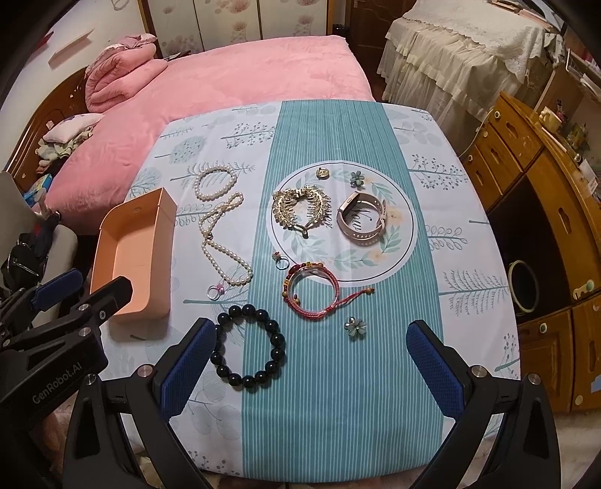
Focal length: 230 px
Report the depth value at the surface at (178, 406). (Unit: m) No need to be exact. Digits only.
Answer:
0.06
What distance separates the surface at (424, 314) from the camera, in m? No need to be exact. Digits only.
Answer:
0.24
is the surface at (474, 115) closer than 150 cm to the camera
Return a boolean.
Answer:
true
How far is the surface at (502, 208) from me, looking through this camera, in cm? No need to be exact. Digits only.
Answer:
72
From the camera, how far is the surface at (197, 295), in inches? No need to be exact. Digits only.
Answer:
10
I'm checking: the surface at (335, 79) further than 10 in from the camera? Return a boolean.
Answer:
true
